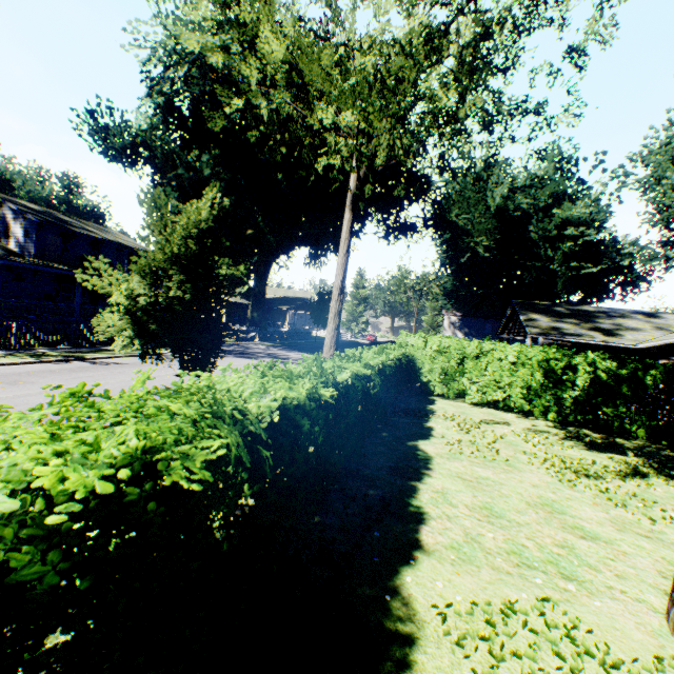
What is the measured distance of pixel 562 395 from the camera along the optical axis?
13211 millimetres

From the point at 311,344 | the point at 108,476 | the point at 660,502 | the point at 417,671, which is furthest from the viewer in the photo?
the point at 311,344

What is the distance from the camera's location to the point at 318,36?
18.2 metres

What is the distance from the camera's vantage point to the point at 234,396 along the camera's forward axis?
312cm

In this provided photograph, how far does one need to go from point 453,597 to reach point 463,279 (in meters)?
49.9

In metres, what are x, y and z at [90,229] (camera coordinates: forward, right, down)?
(31.09, -22.79, -9.96)

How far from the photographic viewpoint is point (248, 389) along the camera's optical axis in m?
3.14

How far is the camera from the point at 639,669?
3.25m

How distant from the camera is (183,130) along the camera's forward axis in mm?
26016

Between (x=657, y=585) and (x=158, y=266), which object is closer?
(x=657, y=585)

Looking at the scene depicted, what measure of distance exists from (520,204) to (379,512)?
141 ft

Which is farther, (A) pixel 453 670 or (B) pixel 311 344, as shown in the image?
(B) pixel 311 344

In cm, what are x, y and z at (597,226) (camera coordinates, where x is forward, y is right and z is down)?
(3503, 2709, -1144)

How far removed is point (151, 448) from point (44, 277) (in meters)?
33.8

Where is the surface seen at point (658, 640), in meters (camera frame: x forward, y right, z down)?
(3.61, 3.44, 3.25)

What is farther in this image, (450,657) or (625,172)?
(625,172)

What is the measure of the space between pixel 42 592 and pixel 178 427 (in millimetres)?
1191

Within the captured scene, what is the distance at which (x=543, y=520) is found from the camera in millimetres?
5836

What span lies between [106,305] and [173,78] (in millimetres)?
20247

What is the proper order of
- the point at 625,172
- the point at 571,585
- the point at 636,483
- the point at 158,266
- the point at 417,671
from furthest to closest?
the point at 625,172
the point at 636,483
the point at 158,266
the point at 571,585
the point at 417,671

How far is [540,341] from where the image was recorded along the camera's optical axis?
17156 millimetres

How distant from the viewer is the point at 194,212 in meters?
6.36

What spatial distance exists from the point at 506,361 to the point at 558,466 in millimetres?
6393
